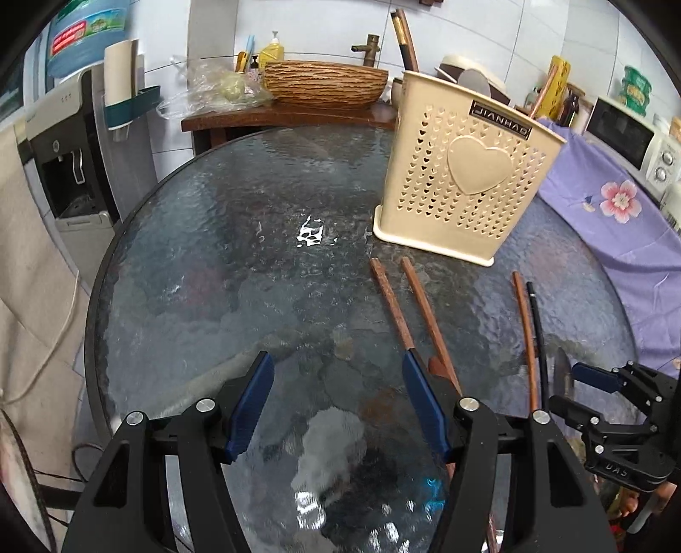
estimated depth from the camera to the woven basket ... 20.7 inches
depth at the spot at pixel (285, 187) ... 11.6 inches
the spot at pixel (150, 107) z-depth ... 16.9 inches
